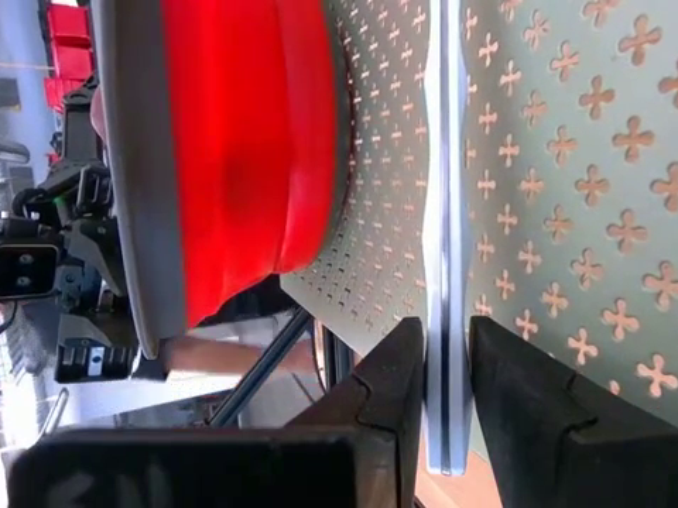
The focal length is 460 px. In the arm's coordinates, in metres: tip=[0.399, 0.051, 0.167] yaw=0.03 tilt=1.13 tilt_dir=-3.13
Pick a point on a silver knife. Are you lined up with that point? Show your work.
Silver knife: at (438, 352)
Spot straight below the gripper: (499, 320)
Error right in the image ≈ 0.006 m (as if seen from straight overhead; perspective puts the point's pixel left of the landing spot)
Error up in the image ≈ 0.000 m
Image right, in the arm's axes = (cos(yaw), sin(yaw)) = (cos(0.03), sin(0.03)) = (1.000, 0.030)
Image up, in the arm's axes = (-sin(yaw), cos(yaw)) = (-0.030, 1.000)
Move = error right × image right + error up × image up = 0.006 × (1.000, 0.030) + 0.000 × (-0.030, 1.000) = (0.006, 0.000) m
New position = tip + move = (0.399, 0.051) + (0.006, 0.000) = (0.405, 0.051) m
Distance to move = √(0.006² + 0.000²) = 0.006 m
Lined up (within 0.02 m)? 0.006 < 0.02, so yes
